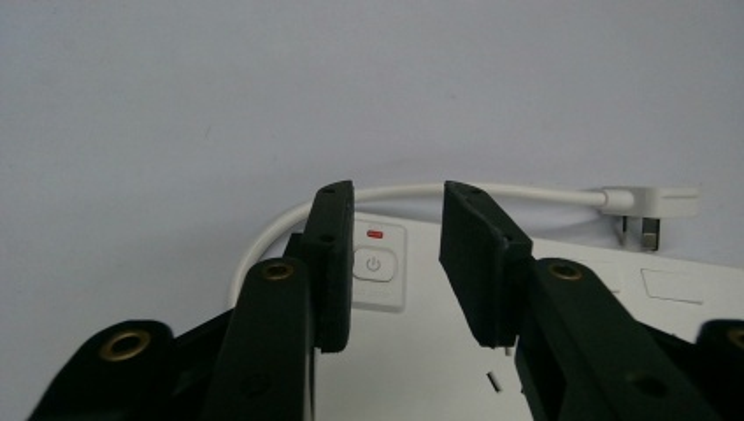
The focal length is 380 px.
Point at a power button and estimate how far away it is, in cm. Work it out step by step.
Pixel: (376, 265)
Edge pixels: (373, 279), (376, 247)
Apparent size = √((376 − 373)² + (279 − 247)²) = 32 px
Actual size ≈ 1.3 cm
Distance from the camera = focal length × actual size / apparent size = 380 × 1.3 / 32 = 15.4 cm
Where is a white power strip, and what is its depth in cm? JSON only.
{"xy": [411, 367], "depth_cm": 14.5}
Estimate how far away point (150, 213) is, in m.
0.18
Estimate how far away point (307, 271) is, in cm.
7.5
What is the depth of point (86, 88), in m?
0.20
